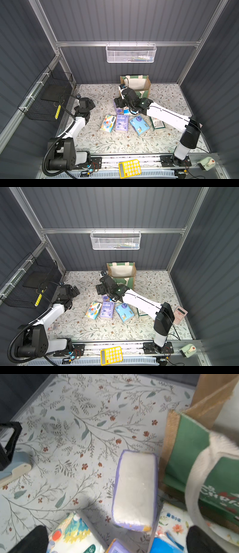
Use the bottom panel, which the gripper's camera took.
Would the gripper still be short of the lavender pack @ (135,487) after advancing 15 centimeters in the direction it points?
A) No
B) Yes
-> A) No
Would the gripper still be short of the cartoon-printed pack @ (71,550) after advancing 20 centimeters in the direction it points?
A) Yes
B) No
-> B) No
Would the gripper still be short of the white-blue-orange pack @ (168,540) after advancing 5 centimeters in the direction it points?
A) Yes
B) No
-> A) Yes
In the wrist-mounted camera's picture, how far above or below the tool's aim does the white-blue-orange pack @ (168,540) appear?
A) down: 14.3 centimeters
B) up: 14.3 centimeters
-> A) down: 14.3 centimeters
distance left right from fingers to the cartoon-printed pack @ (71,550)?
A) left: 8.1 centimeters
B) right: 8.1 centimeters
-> A) left: 8.1 centimeters
